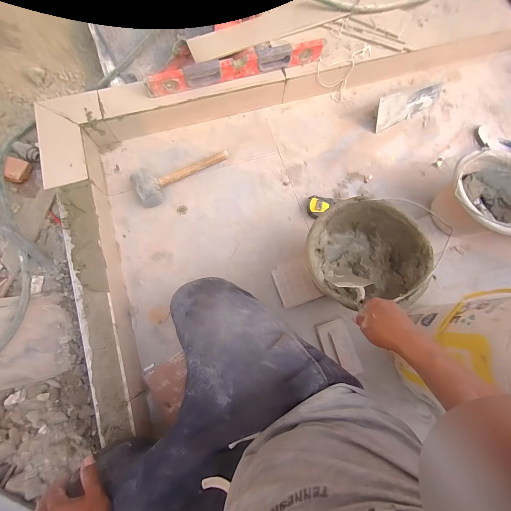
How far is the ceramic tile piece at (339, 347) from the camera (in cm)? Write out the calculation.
Edges: (332, 320), (354, 376)
Actual span ~ 16.5 cm
Span in pixels = sqrt((354 - 332)**2 + (376 - 320)**2) = 60 px
Focal length ~ 250 px
Depth = focal length * actual span / span in pixels = 250 * 16.5 / 60 = 68.8 cm
